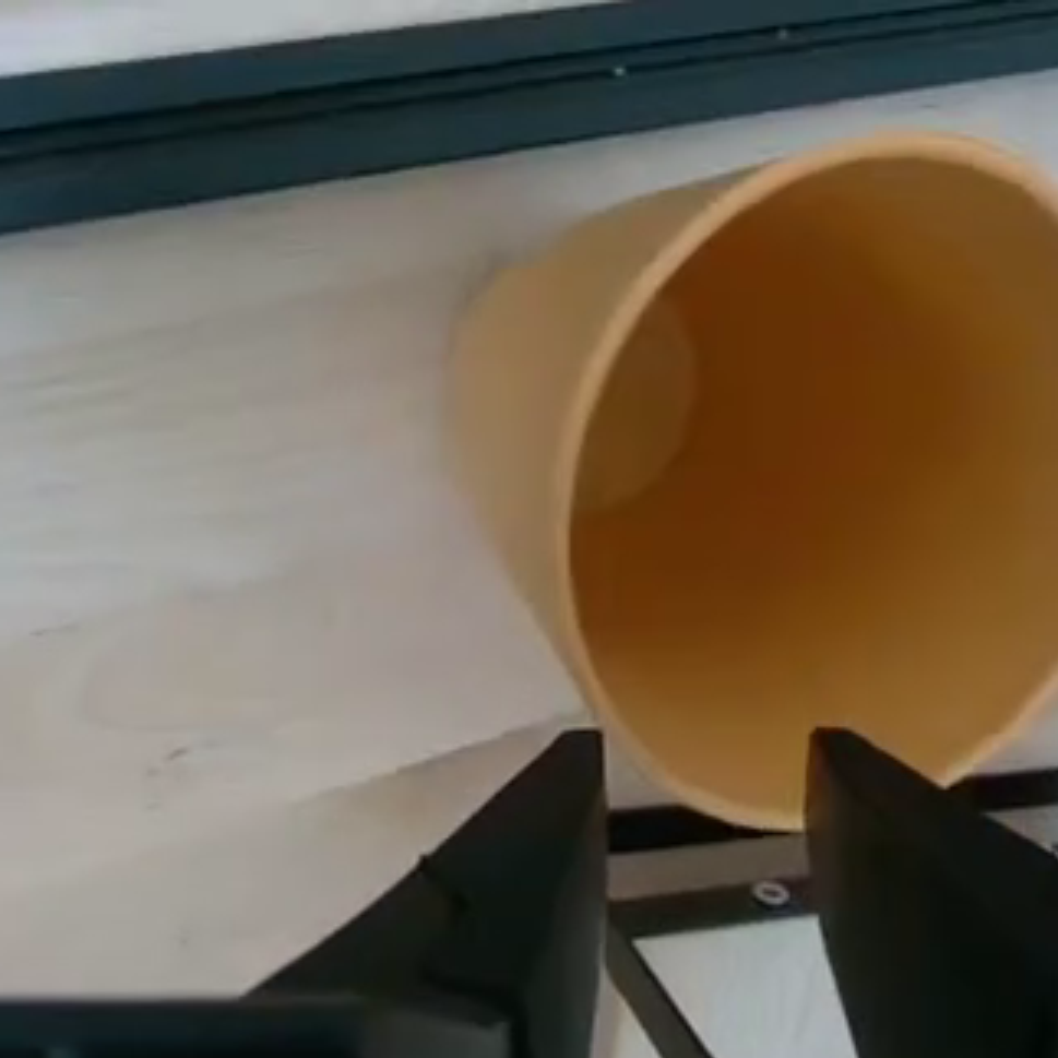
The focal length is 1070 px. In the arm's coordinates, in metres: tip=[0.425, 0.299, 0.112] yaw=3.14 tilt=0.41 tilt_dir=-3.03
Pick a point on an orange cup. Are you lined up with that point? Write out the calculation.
Orange cup: pixel (797, 375)
Spot straight below the gripper: (669, 746)
Gap right in the image ≈ 0.055 m
Gap up in the image ≈ 0.033 m
Image right, in the arm's axes = (cos(yaw), sin(yaw)) = (cos(3.14), sin(3.14)) = (-1.000, 0.002)
Image up, in the arm's axes = (-sin(yaw), cos(yaw)) = (-0.002, -1.000)
Move = gap right × image right + gap up × image up = 0.055 × (-1.000, 0.002) + 0.033 × (-0.002, -1.000) = (-0.055, -0.033) m
Target = tip + move = (0.425, 0.299) + (-0.055, -0.033) = (0.370, 0.266) m
Length of the move = √((-0.055)² + (-0.033)²) = 0.064 m
Lined up (within 0.02 m)? 0.064 ≥ 0.02, so no
